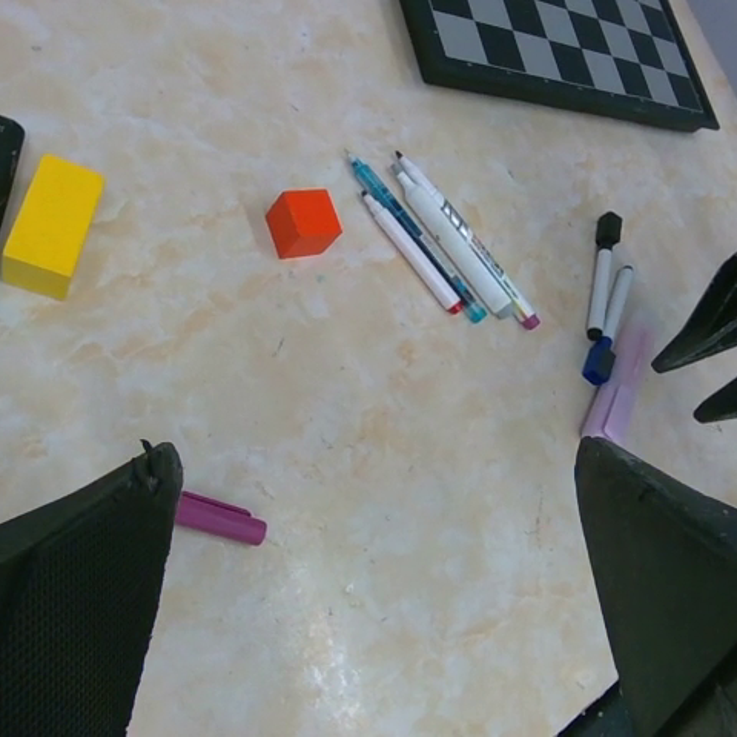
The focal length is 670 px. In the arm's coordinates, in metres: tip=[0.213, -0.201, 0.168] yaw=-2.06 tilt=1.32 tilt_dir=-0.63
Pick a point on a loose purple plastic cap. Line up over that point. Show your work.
Loose purple plastic cap: pixel (221, 518)
Spot straight below the gripper: (199, 547)
Offset right in the picture ≈ 0.006 m
Offset up in the picture ≈ 0.011 m
Picture right, in the arm's axes = (cos(yaw), sin(yaw)) = (cos(-2.06), sin(-2.06)) = (-0.470, -0.883)
Picture up, in the arm's axes = (-sin(yaw), cos(yaw)) = (0.883, -0.470)
Move = offset right * picture right + offset up * picture up = 0.006 * (-0.470, -0.883) + 0.011 * (0.883, -0.470) = (0.007, -0.010) m
Goal = tip + move = (0.213, -0.201) + (0.007, -0.010) = (0.220, -0.211) m
Length of the move = sqrt(0.007^2 + (-0.010)^2) = 0.012 m
Lined up to begin with (within 0.02 m)? 0.012 < 0.02, so yes
